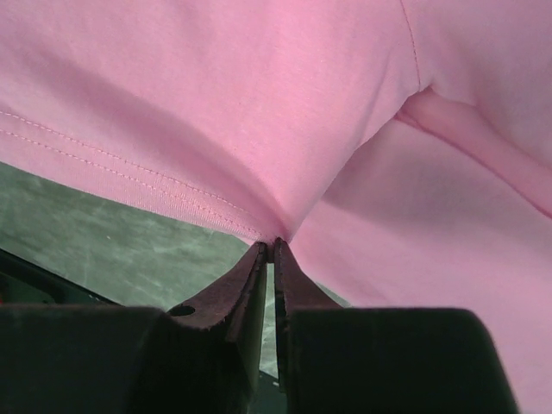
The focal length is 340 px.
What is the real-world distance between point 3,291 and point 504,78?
0.417 metres

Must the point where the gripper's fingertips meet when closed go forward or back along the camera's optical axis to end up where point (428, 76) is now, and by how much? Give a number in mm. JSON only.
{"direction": "back", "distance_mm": 19}

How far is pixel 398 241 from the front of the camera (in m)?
0.189

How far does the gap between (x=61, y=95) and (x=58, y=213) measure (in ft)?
0.503

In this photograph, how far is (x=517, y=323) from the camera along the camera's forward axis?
0.201m

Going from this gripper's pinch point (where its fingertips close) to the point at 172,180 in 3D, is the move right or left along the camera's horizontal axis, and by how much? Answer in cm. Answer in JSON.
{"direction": "left", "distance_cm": 4.0}

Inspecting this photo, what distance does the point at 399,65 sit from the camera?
0.127 meters

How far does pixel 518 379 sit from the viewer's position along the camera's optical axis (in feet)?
0.746

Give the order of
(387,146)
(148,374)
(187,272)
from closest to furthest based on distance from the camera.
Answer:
(148,374)
(387,146)
(187,272)

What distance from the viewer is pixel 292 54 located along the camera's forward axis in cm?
12.9

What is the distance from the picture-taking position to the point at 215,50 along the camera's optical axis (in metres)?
0.132

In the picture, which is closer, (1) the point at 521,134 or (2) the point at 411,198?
(1) the point at 521,134

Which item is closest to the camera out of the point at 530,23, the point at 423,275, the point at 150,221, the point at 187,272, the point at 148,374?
the point at 148,374

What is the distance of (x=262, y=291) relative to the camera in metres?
0.094

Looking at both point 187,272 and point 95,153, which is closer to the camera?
point 95,153

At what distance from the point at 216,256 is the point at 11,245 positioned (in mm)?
199

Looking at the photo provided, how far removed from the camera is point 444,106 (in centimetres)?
14.4

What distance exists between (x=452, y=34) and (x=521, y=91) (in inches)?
1.35

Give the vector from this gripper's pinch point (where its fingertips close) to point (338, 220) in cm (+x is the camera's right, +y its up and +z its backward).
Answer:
(3.6, 1.0, -4.2)

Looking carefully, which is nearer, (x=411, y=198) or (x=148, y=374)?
(x=148, y=374)

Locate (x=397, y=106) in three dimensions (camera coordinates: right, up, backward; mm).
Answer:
(47, 41, -138)

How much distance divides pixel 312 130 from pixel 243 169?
33mm

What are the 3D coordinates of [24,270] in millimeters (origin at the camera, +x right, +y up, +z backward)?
(-233, -59, -302)

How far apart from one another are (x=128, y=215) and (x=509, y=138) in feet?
0.735

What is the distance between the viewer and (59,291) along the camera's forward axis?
0.307 m

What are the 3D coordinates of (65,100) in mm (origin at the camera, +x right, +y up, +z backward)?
(-85, 41, -131)

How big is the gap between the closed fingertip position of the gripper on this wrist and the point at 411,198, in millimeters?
78
